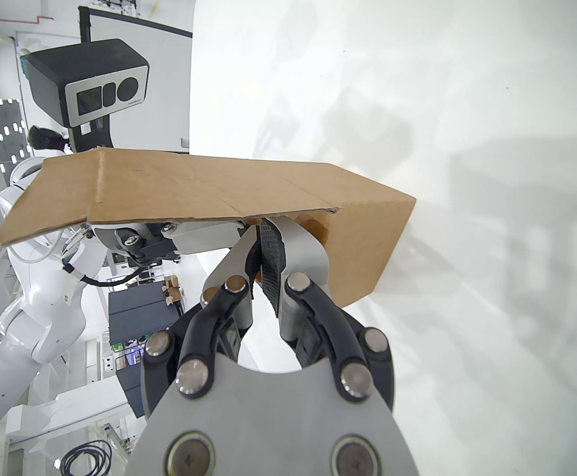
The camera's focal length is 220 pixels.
I need to know: is the spot at pixel column 267, row 312 over 19 cm from the camera? Return a boolean.
Answer: true
Range to the spot at pixel column 119, row 113? Answer in centimetres. Number only.
Answer: 60.5
I need to know if the spot at pixel column 492, row 367 is closer than 4.8 cm to the camera. Return a boolean.
Answer: false
Give the 3D distance separating the spot at pixel column 267, row 312 and the spot at pixel column 492, row 367. Answer in centimetres. Number only.
Answer: 25.2
Now determine: the spot at pixel column 243, row 303 or the spot at pixel column 396, row 280, which is farther from the camera?
Answer: spot at pixel column 396, row 280
